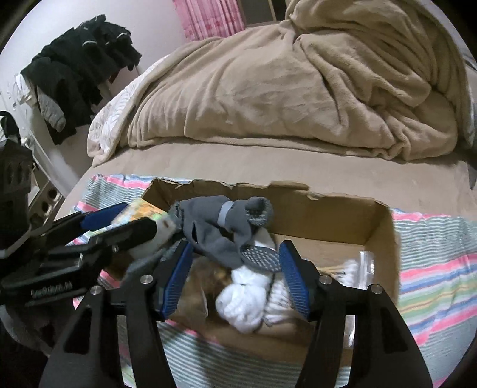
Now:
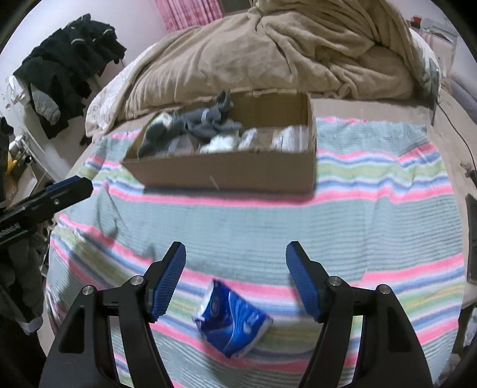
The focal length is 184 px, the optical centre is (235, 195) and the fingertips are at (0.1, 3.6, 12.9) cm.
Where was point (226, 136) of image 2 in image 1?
[256, 272]
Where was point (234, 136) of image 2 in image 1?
[267, 275]
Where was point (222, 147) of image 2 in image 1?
[251, 299]
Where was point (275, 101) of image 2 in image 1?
[340, 208]
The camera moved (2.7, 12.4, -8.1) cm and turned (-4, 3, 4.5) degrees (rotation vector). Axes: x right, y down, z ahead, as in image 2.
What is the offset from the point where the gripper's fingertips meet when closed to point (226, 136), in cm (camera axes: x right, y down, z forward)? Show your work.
In image 1: (256, 272)
Lens distortion: small
Without the rotation = (256, 272) rotated by (4, -3, -4.5) degrees = (251, 256)
Disparity in y = 256 - 136 = 120 px
Pixels from centre = 256 - 195 = 61 px
Depth = (focal length * move down - pixels from centre * move ahead) / disparity = (184 * 12.4 - 61 * (-8.1)) / 120 = (2281.6 - (-494.1)) / 120 = 2775.7 / 120 = 23.1 cm
Right of the camera ~ -1.2 cm
Down from the camera ~ -7.7 cm
Offset = (right, down, depth) - fingertips = (-1.2, -7.7, 23.1) - (0.1, 3.6, 12.9) = (-1.3, -11.3, 10.2) cm
Between the fingers? no
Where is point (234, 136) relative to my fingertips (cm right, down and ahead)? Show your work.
In image 1: (267, 275)
Lens distortion: small
Without the rotation = (267, 275) rotated by (4, -3, -4.5) degrees = (262, 257)
Disparity in y = 257 - 136 = 121 px
Pixels from centre = 257 - 195 = 62 px
Depth = (focal length * move down - pixels from centre * move ahead) / disparity = (184 * 12.4 - 62 * (-8.1)) / 121 = (2281.6 - (-502.2)) / 121 = 2783.8 / 121 = 23.0 cm
Right of the camera ~ -0.2 cm
Down from the camera ~ -7.7 cm
Offset = (right, down, depth) - fingertips = (-0.2, -7.7, 23.0) - (0.1, 3.6, 12.9) = (-0.3, -11.3, 10.1) cm
Between the fingers? no
